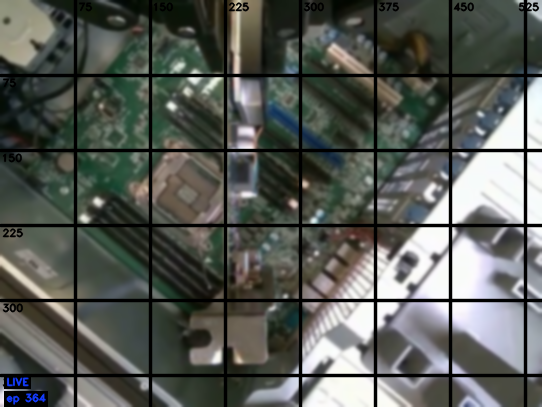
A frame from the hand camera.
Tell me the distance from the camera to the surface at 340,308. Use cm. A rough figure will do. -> 29 cm
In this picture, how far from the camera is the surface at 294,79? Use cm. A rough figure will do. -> 38 cm
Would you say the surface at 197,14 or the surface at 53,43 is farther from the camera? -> The surface at 53,43
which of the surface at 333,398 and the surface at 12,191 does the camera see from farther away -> The surface at 333,398
